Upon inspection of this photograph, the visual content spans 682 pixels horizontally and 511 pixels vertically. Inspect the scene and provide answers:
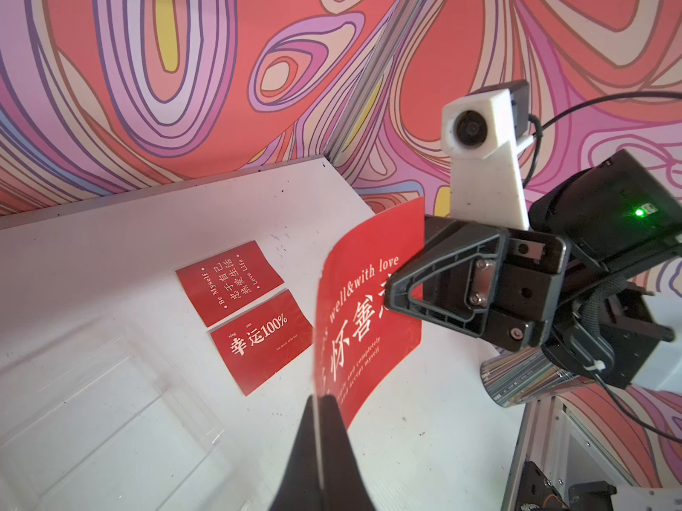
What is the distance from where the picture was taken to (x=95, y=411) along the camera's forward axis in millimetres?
285

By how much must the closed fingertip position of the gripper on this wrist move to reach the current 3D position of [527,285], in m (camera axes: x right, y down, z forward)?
(0.125, -0.032, 0.096)

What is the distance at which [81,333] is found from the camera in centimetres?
31.3

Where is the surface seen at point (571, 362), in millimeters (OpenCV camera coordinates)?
(180, 78, 241)

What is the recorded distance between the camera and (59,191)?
38.2cm

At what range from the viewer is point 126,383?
31.0 centimetres

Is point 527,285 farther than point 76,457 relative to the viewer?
No

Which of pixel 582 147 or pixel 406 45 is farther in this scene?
pixel 406 45

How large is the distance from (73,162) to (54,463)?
0.346m

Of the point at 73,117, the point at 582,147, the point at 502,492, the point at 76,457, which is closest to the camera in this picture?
the point at 76,457

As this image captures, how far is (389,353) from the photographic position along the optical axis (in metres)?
0.177

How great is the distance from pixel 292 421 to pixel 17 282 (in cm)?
36.9

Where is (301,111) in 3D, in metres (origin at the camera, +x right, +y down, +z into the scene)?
(-0.092, -0.305, 0.635)

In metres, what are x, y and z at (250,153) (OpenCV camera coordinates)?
(-0.200, -0.211, 0.611)

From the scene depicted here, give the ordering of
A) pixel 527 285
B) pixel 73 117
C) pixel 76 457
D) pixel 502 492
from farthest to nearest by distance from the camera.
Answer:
pixel 502 492, pixel 73 117, pixel 76 457, pixel 527 285

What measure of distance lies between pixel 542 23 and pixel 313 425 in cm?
67.7

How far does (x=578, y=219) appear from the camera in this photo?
21.4 centimetres

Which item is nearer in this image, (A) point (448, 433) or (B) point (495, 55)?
(A) point (448, 433)

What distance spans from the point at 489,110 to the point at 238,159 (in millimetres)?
537

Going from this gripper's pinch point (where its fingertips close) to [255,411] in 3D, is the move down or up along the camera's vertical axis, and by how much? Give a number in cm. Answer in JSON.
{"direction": "down", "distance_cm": 13.9}

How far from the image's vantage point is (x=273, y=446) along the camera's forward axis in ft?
1.158

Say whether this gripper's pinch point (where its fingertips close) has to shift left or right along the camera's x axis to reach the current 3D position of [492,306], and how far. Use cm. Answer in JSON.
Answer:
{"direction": "right", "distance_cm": 10.7}

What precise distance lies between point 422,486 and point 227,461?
278 millimetres

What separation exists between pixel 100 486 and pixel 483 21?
2.742 feet

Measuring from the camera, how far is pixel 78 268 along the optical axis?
1.136ft

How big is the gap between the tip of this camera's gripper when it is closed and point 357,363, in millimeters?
55

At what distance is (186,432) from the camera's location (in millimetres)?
315
